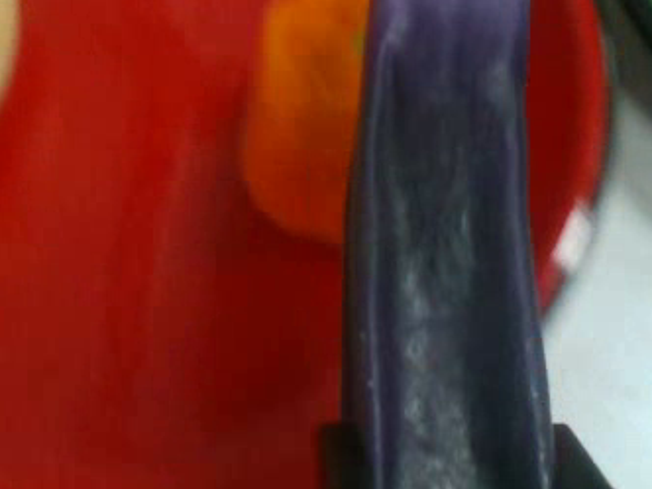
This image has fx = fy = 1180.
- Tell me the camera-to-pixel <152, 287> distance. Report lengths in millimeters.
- 305 millimetres
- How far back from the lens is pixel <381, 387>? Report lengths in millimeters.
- 170 millimetres
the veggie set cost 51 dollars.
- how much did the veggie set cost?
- 51 dollars
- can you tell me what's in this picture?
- a long dark purple eggplant-like object is up close in front of a red plate with an orange item on it.
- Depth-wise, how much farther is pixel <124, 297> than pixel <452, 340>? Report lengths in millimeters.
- 133 millimetres
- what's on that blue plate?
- the plate is red, not blue; there's an orange item on it
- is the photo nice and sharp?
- no, it's pretty blurry
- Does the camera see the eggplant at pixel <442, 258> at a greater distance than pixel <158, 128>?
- no
